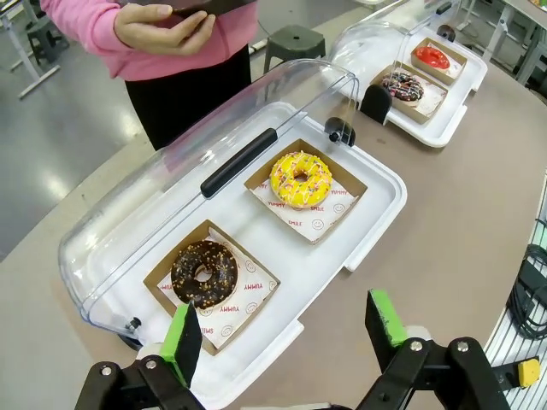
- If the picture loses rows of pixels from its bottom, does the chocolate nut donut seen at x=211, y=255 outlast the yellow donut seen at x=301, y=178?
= no
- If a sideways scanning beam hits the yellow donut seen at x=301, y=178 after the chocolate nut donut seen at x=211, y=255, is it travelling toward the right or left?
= right
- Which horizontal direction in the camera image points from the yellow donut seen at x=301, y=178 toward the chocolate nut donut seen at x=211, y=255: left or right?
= left
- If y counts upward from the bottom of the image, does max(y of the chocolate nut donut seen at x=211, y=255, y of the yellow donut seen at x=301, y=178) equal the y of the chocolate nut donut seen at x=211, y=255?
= no
